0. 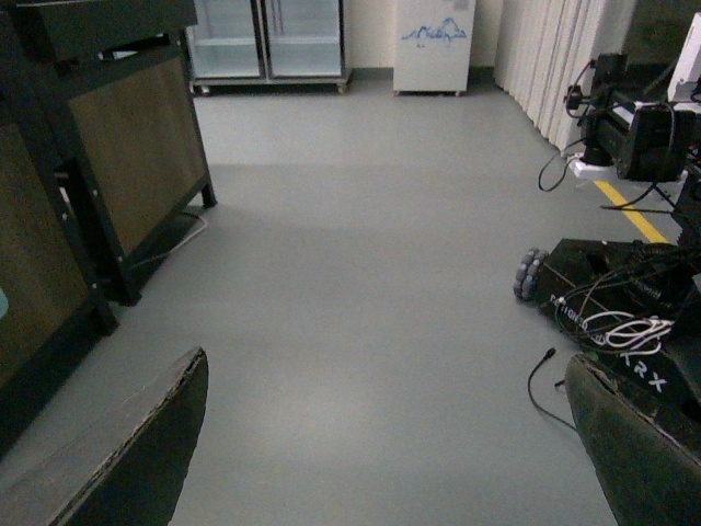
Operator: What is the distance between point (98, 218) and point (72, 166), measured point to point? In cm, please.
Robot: My estimate is 13.7 centimetres.
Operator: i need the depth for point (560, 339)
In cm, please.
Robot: Close to 104.7 centimetres.
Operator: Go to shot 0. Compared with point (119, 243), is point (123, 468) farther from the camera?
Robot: no
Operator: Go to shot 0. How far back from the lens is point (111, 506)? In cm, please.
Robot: 6.6 centimetres from the camera.
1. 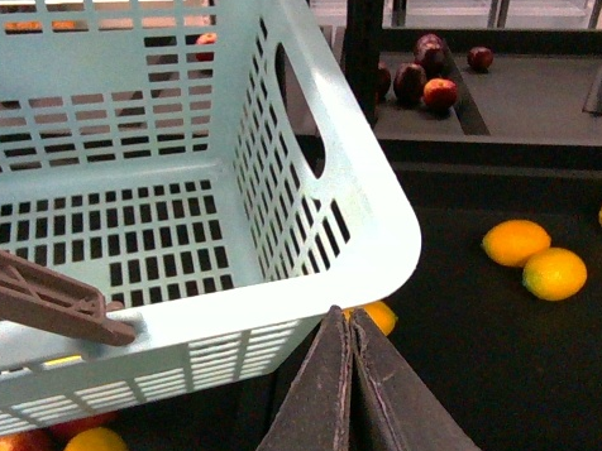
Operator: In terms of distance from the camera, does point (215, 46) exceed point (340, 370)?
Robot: yes
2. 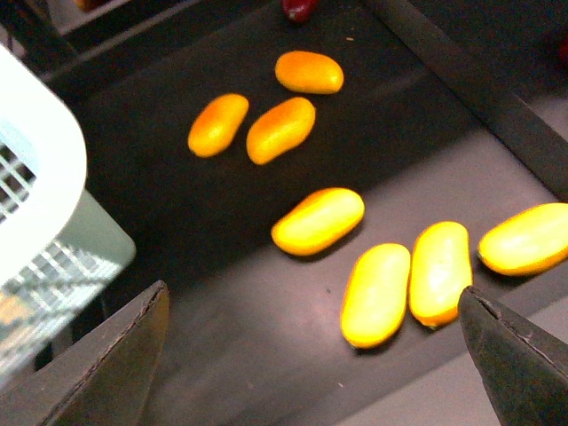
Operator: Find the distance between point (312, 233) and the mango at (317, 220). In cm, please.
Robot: It's about 1.6 centimetres.
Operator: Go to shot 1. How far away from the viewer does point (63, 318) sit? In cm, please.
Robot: I'd estimate 14.3 centimetres.
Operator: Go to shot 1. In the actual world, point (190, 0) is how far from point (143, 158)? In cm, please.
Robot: Best guess: 14.4 centimetres.
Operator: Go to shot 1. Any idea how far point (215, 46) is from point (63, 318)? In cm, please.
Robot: Somewhere around 27.9 centimetres.
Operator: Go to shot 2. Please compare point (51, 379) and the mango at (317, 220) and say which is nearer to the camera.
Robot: Closer: point (51, 379)
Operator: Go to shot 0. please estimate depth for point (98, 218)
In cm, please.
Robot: 110.1 centimetres, roughly.
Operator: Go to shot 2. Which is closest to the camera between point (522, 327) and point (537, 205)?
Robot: point (522, 327)
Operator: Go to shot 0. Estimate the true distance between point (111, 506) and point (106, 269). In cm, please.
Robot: ~126.6 centimetres
